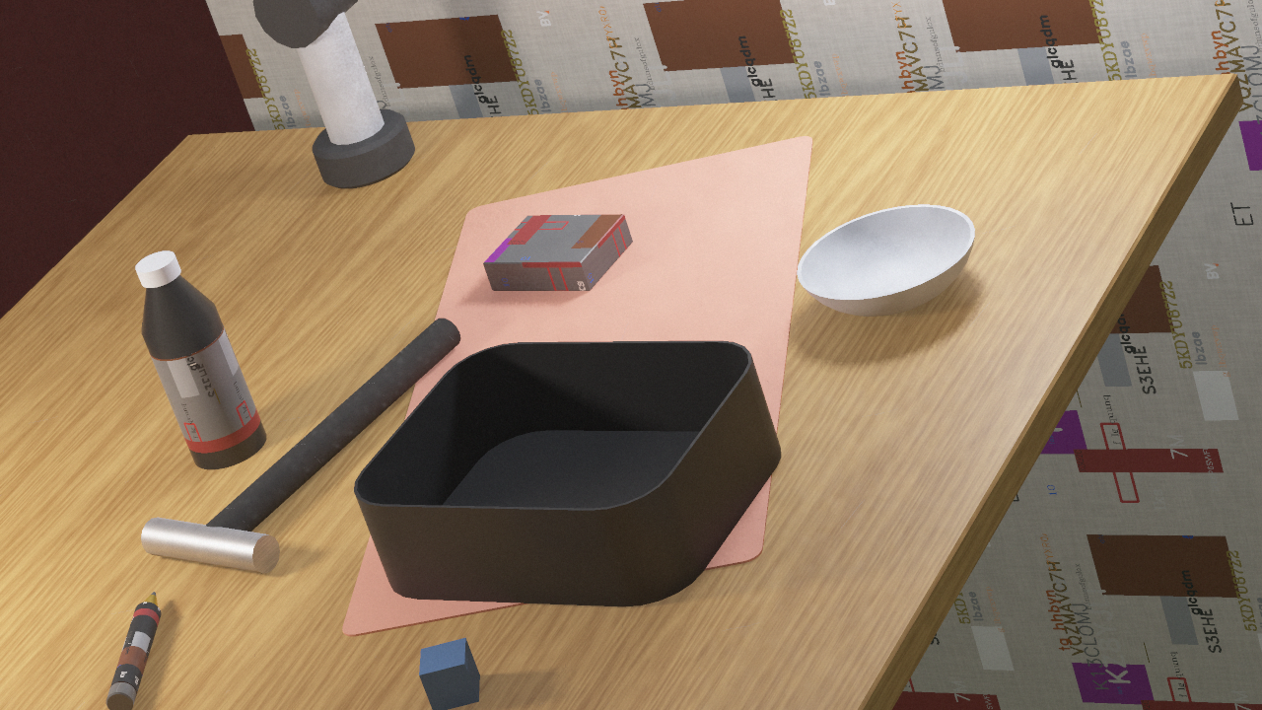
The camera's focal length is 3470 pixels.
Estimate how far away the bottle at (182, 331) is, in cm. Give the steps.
Real span ≈ 16.9 cm
Edges: (151, 255), (237, 464)
Span in the image = √((237 - 151)² + (464 - 255)²) = 226 px
Depth = focal length · real span / span in the image = 3470 · 16.9 / 226 = 259.5 cm
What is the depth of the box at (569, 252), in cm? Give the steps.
Real span ≈ 10.0 cm
Edges: (493, 252), (622, 252)
Span in the image = 622 - 493 = 129 px
Depth = focal length · real span / span in the image = 3470 · 10.0 / 129 = 269.0 cm
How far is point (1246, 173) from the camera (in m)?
2.794
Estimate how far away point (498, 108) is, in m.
3.085
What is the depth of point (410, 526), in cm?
226.6
